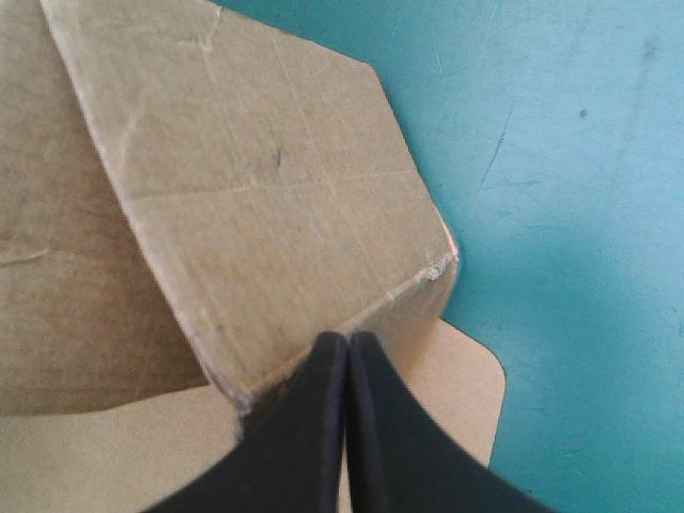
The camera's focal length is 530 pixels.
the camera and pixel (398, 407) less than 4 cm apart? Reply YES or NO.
NO
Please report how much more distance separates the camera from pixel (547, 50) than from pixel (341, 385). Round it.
15 cm
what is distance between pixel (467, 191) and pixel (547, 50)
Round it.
7 cm
